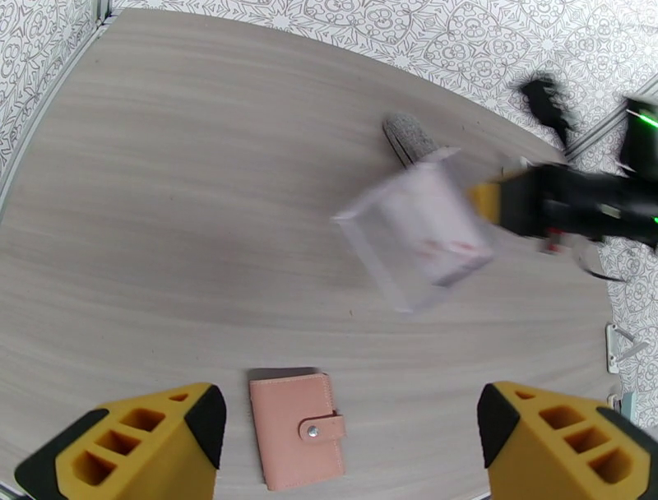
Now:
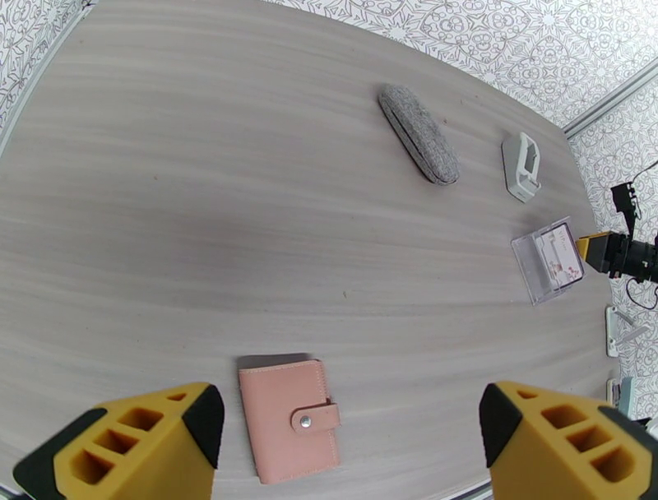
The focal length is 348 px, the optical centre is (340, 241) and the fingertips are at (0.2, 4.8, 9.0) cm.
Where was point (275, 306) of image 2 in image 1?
[285, 322]
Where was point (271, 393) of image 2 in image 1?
[280, 404]
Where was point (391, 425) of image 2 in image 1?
[395, 437]
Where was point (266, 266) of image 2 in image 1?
[276, 284]
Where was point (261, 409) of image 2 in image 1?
[271, 419]
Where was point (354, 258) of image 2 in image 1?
[360, 279]
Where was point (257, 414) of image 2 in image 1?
[265, 424]
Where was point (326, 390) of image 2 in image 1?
[333, 402]
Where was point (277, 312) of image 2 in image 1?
[287, 328]
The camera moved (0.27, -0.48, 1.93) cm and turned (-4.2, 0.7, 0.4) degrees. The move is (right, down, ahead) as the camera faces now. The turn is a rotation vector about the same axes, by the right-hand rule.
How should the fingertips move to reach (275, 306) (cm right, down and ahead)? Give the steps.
Match in image 1: (285, 322)
Lens distortion: small, but the point shifts too little to triangulate reliably
Estimated depth ≈ 30.4 cm
Right of the camera ≈ -5.8 cm
Down from the camera ≈ 5.8 cm
From the fingertips = (right, down, depth) - fingertips = (-5.8, 5.8, 30.4) - (0.2, 4.8, 9.0) = (-6.0, 1.0, 21.4) cm
Between the fingers? no
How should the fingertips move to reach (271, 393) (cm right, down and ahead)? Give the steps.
Match in image 1: (280, 404)
Lens distortion: too large to triangulate
Estimated depth ≈ 25.8 cm
Right of the camera ≈ -5.6 cm
Down from the camera ≈ 12.4 cm
From the fingertips = (right, down, depth) - fingertips = (-5.6, 12.4, 25.8) - (0.2, 4.8, 9.0) = (-5.8, 7.6, 16.8) cm
Between the fingers? no
